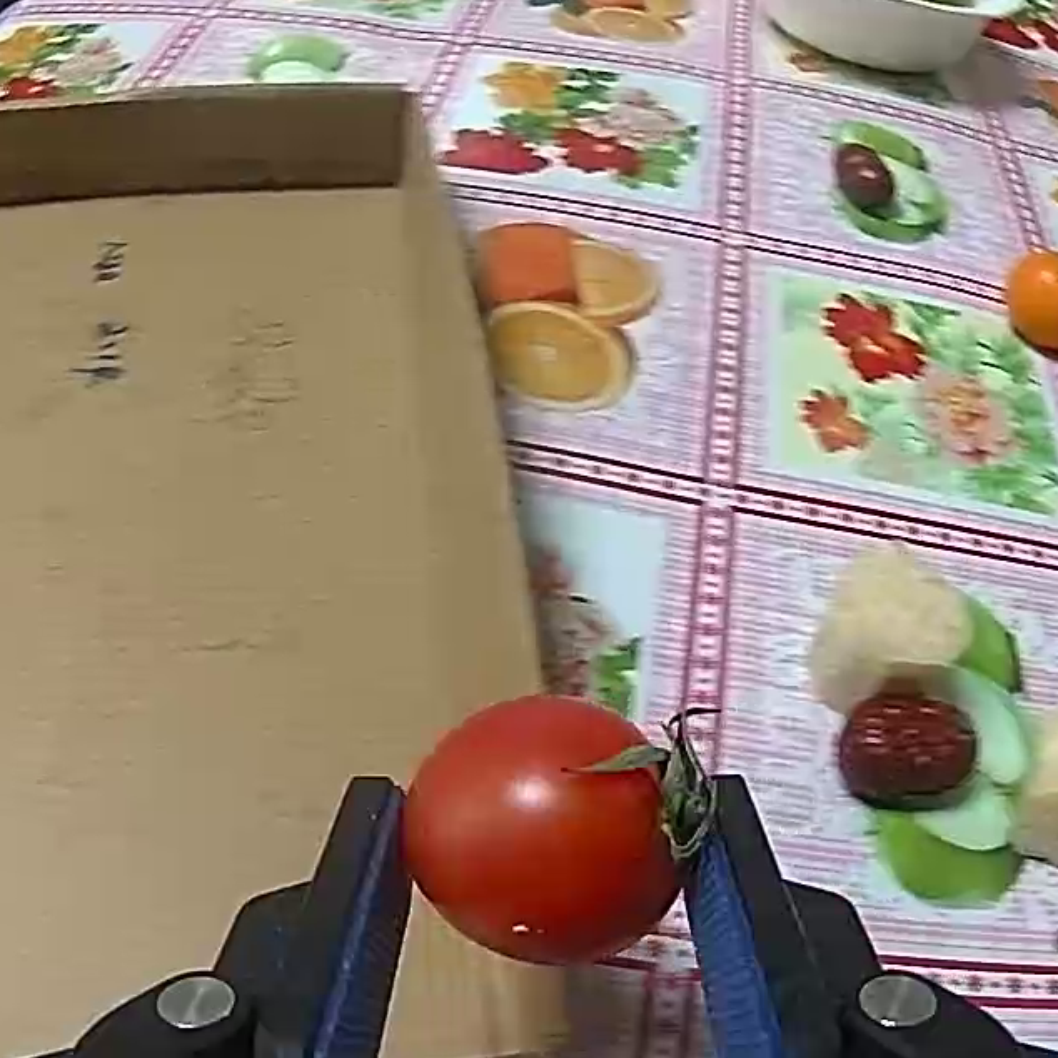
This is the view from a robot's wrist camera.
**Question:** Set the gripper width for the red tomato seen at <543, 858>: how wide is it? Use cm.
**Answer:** 2.8 cm

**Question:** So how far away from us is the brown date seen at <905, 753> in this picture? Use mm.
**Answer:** 200 mm

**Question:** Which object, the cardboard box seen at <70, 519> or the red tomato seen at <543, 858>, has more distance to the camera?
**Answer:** The cardboard box

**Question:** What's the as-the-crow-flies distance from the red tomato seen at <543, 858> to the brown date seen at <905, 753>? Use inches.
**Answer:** 4.9 in

